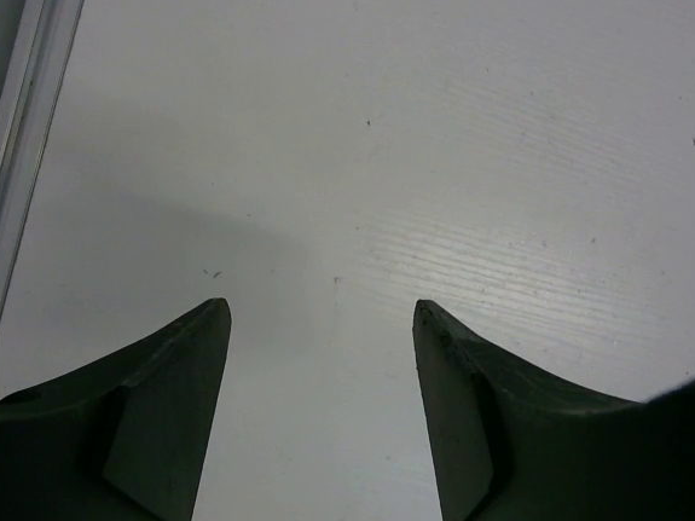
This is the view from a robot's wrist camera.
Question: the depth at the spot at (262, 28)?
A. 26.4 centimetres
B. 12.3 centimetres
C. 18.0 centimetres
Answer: A

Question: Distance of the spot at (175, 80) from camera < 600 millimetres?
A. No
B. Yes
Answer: B

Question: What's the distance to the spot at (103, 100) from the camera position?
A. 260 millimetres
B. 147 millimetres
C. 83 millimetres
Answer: A

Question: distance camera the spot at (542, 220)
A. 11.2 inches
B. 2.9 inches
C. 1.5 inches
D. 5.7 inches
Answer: A

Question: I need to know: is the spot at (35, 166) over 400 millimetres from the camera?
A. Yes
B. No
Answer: B

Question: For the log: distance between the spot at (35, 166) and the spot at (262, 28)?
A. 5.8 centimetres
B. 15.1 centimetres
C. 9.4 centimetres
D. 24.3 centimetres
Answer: B

